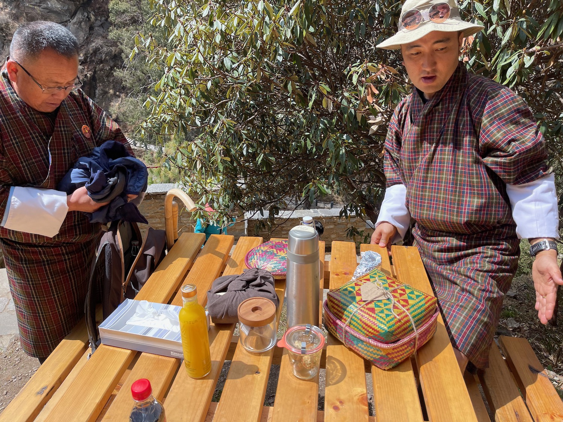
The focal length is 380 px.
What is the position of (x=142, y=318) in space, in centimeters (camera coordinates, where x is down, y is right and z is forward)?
(40, -51, 140)

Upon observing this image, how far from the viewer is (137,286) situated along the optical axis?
5.93ft

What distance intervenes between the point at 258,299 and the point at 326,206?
23.2 ft

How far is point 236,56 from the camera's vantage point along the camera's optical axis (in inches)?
107

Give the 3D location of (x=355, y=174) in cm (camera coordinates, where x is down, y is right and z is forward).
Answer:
(-30, 60, 308)

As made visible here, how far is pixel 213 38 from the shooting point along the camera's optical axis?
2.56 metres

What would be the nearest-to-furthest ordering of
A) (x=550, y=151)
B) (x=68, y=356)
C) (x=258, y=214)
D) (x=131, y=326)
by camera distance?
(x=131, y=326) < (x=68, y=356) < (x=550, y=151) < (x=258, y=214)

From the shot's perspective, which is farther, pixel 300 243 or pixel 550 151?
pixel 550 151

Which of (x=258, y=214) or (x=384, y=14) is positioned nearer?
(x=384, y=14)

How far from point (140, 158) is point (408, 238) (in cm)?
1217

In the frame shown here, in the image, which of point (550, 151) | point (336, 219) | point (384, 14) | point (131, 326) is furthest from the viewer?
point (336, 219)

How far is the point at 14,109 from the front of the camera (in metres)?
1.70

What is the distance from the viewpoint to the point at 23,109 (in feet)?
5.66

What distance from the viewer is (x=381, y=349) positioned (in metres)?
1.18

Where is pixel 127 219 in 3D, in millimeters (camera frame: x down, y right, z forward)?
(42, -782, 1914)

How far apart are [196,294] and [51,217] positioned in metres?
1.03

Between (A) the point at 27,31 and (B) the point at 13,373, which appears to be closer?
(A) the point at 27,31

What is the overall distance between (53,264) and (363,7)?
2.49 meters

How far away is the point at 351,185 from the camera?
10.7ft

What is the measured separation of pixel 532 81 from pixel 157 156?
10.6m

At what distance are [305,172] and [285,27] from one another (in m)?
1.46

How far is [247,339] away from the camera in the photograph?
4.21 feet

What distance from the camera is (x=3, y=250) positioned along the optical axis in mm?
1847
